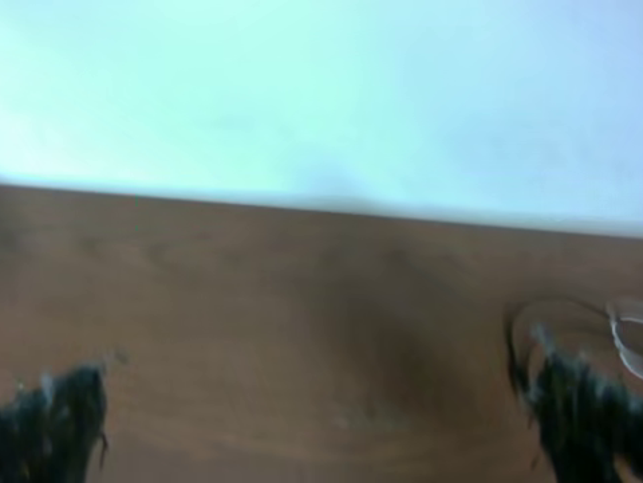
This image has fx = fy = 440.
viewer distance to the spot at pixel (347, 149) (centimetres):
58.1
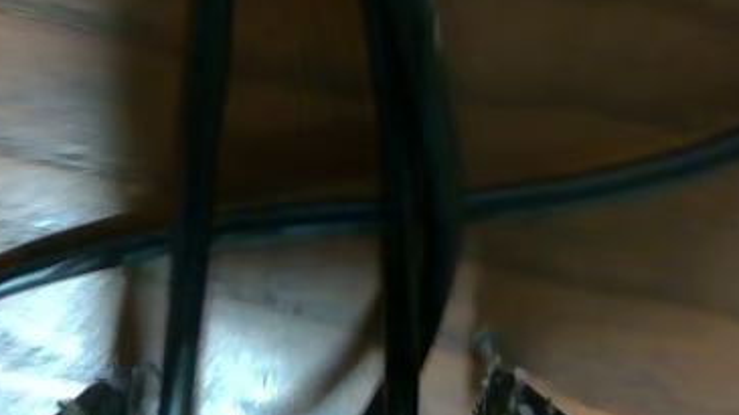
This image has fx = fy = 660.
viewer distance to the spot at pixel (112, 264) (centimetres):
9.1
